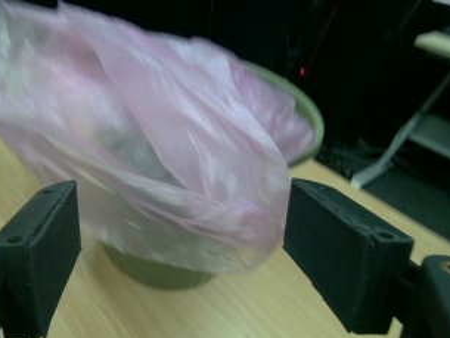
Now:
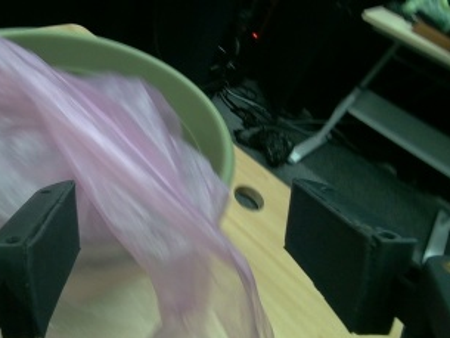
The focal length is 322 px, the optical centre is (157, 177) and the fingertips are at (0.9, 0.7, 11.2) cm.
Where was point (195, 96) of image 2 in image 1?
[272, 80]
